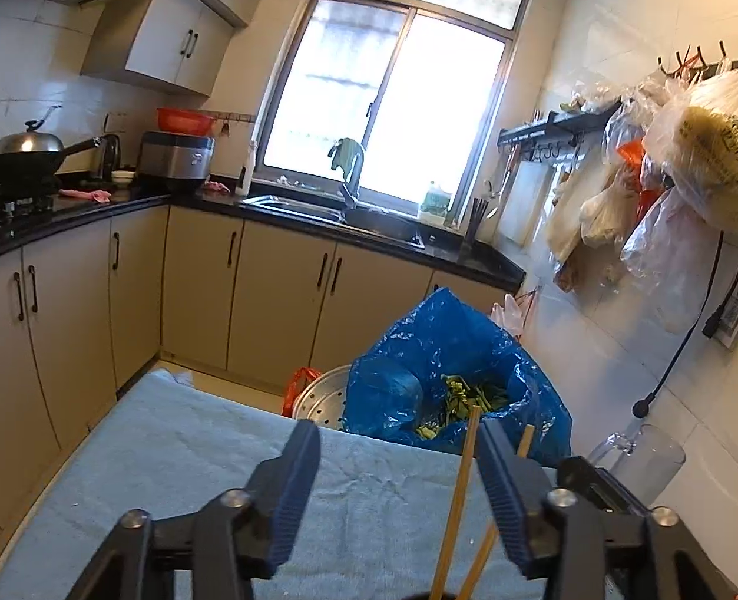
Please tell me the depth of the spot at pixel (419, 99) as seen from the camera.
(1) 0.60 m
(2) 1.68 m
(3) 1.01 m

2

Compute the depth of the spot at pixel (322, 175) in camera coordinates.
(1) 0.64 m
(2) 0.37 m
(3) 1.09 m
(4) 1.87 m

4

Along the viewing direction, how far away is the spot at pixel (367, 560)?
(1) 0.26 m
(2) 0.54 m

1

